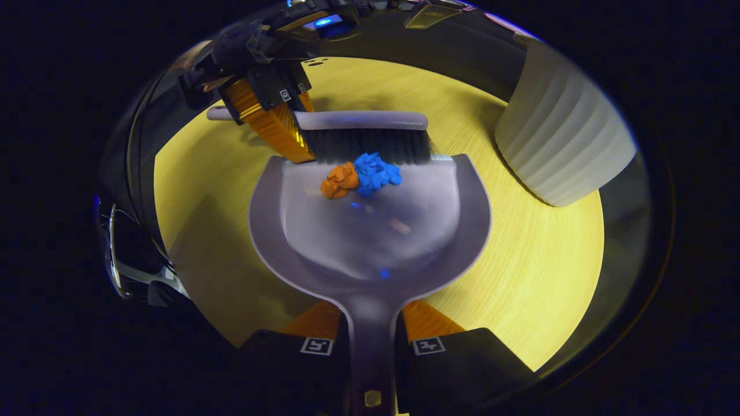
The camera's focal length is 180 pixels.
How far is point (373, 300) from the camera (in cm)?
11.2
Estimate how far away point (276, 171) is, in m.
0.17
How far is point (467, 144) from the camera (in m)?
0.20
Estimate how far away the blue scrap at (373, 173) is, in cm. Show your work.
Physical span ≈ 3.9 cm
Endpoints: (358, 176), (399, 170)
Span in pixels = sqrt((399 - 358)^2 + (176 - 170)^2) = 41 px
Depth = focal length * physical span / span in pixels = 180 * 3.9 / 41 = 17.1 cm
